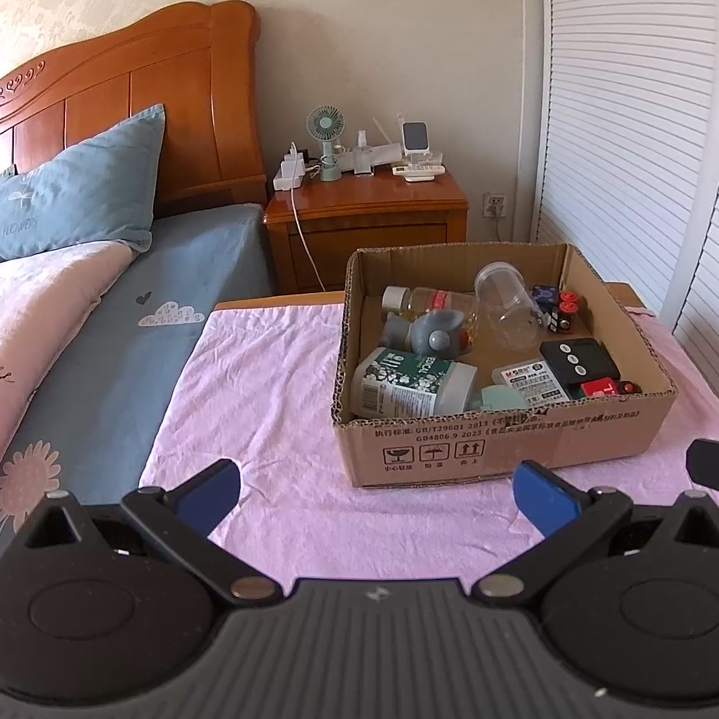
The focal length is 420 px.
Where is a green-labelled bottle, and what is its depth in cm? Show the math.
Position in the image: (410, 383)
Edge pixels: (353, 381), (472, 392)
Apparent span = sqrt((472 - 353)**2 + (392 - 381)**2) = 120 px
Real span ~ 8.5 cm
Depth = focal length * real span / apparent span = 420 * 8.5 / 120 = 29.8 cm
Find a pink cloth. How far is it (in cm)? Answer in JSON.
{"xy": [269, 391], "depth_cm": 39.4}
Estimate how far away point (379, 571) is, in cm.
26.0
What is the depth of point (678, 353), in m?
0.390
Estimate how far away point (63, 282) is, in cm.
62.0
